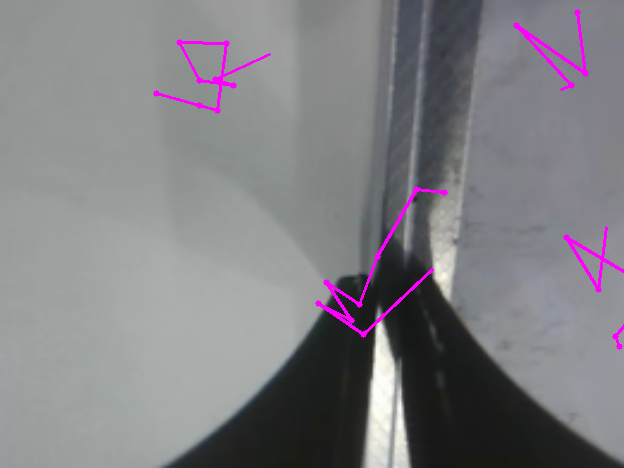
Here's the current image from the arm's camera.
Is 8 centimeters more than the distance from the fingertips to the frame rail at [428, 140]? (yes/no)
Yes
